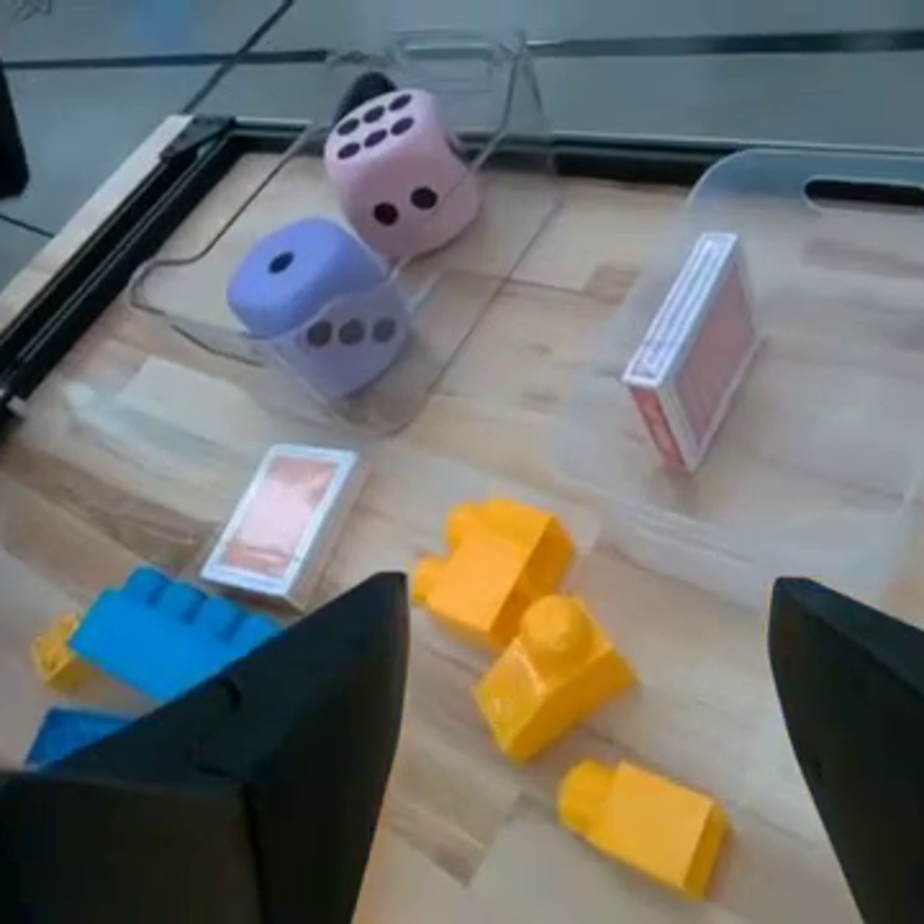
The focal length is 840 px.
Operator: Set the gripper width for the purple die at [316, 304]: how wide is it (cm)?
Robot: 10.6 cm.
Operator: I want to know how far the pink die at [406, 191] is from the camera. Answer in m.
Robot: 0.536 m.
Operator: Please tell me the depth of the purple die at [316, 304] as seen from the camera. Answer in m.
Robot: 0.470 m.
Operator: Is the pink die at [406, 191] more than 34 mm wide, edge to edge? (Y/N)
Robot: Y.
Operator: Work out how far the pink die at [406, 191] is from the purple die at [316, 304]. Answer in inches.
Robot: 4.6 in.
